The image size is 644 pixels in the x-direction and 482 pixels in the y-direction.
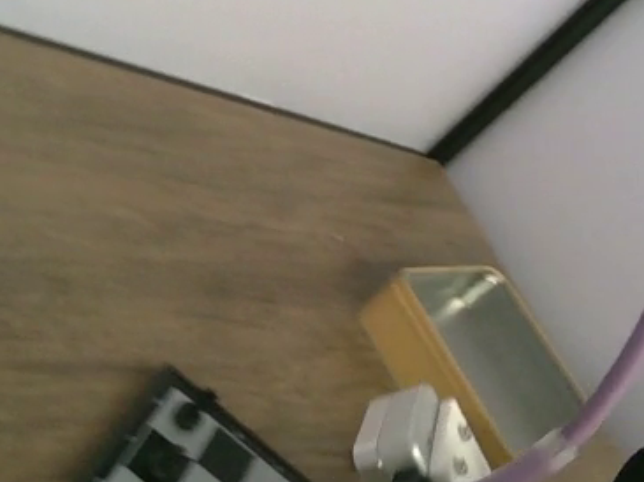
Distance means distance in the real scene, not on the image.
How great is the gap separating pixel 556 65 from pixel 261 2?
43.9 centimetres

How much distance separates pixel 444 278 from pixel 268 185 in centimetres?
18.7

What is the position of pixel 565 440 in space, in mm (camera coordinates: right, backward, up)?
(71, -201, -58)

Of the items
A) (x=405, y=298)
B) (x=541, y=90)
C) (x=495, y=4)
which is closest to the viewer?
(x=405, y=298)

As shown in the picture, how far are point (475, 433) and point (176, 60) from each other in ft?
1.457

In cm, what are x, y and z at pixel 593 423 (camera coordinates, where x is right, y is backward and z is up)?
(8.0, -20.4, -5.4)

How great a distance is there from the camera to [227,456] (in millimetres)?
392

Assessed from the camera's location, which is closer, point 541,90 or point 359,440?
point 359,440

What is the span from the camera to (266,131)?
28.03 inches

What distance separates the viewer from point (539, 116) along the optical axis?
931 mm

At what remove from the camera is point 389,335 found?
0.577 m

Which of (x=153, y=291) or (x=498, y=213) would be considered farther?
(x=498, y=213)

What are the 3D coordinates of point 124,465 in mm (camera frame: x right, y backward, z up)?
(-102, -344, -116)

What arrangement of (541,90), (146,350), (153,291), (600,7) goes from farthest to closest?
(541,90)
(600,7)
(153,291)
(146,350)

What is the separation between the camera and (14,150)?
18.21 inches

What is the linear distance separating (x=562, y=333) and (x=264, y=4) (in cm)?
53.2

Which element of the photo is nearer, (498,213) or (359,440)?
(359,440)

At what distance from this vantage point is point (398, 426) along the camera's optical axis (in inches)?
8.92

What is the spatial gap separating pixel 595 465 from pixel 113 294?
21.13 inches

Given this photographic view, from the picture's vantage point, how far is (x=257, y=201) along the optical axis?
61.5 cm

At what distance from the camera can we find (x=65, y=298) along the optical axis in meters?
0.410

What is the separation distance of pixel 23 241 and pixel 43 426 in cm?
12.5

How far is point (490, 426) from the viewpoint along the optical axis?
518 mm
